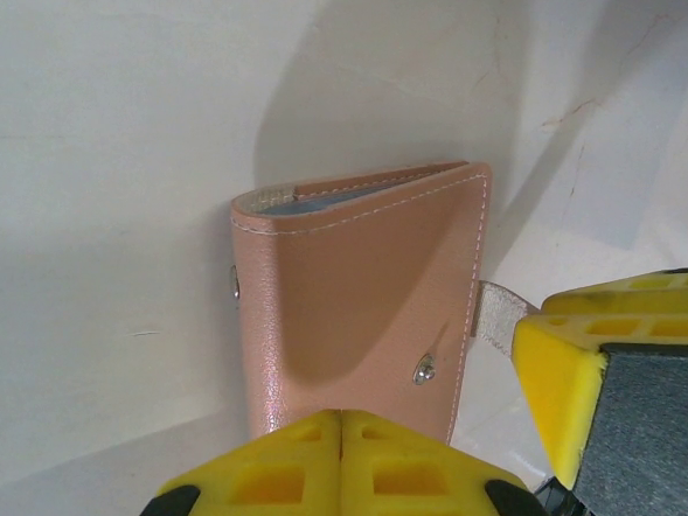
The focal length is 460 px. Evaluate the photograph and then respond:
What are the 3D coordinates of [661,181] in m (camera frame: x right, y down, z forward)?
(0.173, -0.042, 0.251)

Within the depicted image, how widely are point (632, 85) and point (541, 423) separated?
0.504 ft

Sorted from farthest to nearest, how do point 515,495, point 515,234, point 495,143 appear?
point 515,234, point 495,143, point 515,495

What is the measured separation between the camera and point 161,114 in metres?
0.08

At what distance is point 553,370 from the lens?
0.11m

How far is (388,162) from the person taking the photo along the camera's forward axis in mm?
116

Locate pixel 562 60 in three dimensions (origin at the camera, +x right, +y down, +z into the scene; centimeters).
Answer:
(7.2, -6.5, 15.1)

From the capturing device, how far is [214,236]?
9.1cm

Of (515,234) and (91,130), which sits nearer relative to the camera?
(91,130)

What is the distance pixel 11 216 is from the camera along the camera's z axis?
68 mm

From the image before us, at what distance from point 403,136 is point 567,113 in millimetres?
83

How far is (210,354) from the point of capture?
0.10m

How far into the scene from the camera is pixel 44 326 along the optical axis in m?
0.08

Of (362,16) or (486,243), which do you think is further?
(486,243)

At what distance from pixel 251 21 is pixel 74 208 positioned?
4.5 centimetres

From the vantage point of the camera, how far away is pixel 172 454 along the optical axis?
0.333 ft

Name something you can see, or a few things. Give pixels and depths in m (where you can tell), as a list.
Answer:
- tan card holder (358, 293): 0.098 m
- thin bluish strip (334, 195)
